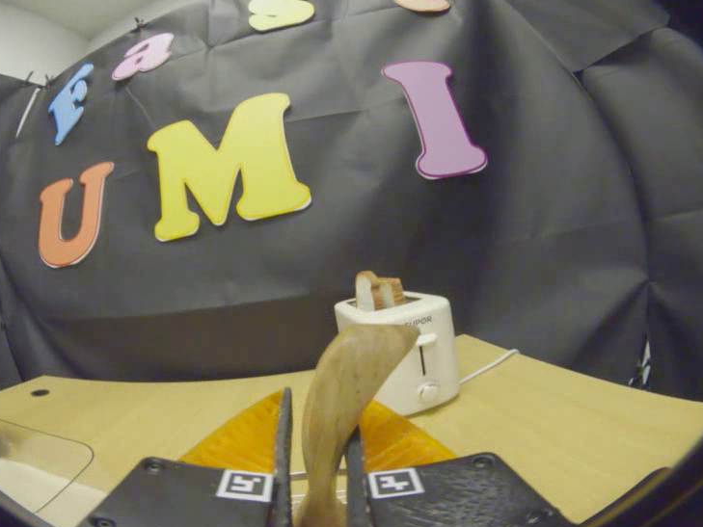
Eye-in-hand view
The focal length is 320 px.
Q1. Is the white toaster at (411, 364) less than 70 cm from the camera?
A1. Yes

Q2. Is the spot at (269, 366) less than 30 cm from the camera?
A2. No

Q3. Is the spot at (175, 220) less than 30 cm from the camera?
A3. No

Q4. Is the spot at (419, 278) less than 120 cm from the camera?
A4. Yes

Q5. Is the spot at (503, 231) less than 90 cm from the camera?
A5. Yes

Q6. Is the spot at (533, 399) less than 60 cm from the camera?
A6. Yes

